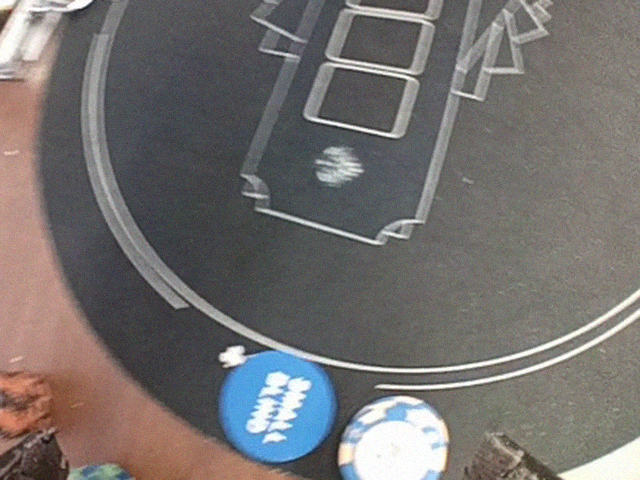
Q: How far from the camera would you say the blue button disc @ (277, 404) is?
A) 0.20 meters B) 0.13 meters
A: A
